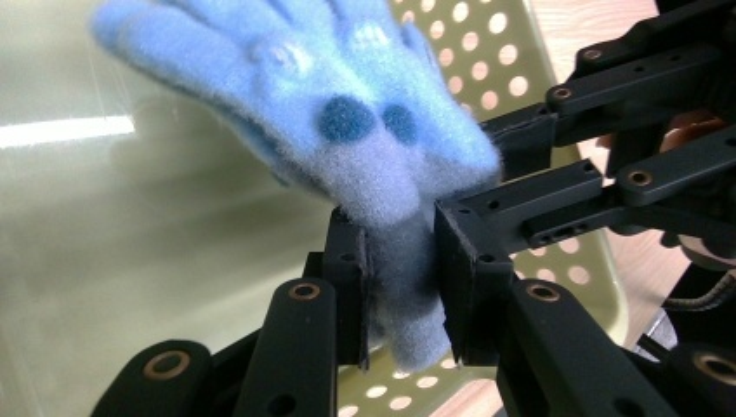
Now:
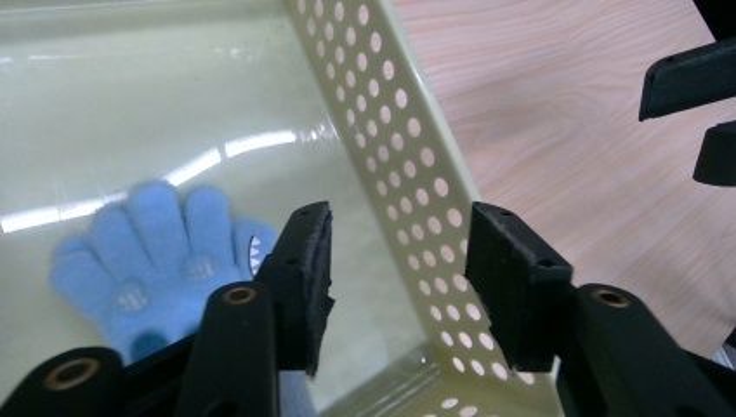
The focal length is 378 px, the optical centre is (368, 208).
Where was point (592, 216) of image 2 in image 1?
hidden
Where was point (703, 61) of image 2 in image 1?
moved
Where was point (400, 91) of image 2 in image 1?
out of view
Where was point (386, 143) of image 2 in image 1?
[454, 42]
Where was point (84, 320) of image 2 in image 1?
[113, 179]
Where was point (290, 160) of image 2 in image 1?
hidden
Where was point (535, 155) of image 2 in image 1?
hidden
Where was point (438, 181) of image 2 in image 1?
[517, 79]
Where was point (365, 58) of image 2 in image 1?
out of view
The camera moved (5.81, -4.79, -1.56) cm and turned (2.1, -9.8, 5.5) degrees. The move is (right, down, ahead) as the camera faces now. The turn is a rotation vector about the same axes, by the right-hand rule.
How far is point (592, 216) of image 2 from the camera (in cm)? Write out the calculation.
Match in image 1: hidden, so can't triangulate
Depth ≈ 30.6 cm
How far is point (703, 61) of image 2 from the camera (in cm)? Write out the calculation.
Match in image 1: it moved, so can't triangulate
Depth ≈ 14.6 cm
